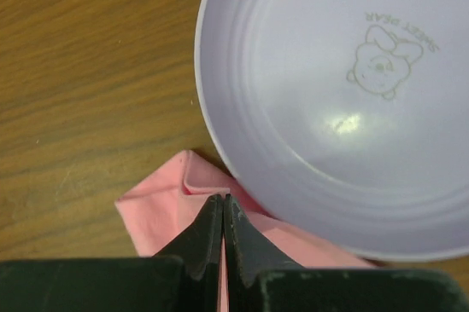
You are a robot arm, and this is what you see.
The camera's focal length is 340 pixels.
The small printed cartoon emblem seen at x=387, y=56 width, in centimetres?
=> Close to 3.0 centimetres.
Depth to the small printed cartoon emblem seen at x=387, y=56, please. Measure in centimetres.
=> The camera is 17.7 centimetres from the small printed cartoon emblem seen at x=387, y=56.
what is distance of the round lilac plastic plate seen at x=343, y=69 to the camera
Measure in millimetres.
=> 181 millimetres from the camera.
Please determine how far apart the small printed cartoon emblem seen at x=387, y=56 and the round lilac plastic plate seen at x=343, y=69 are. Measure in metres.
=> Looks like 0.023 metres.
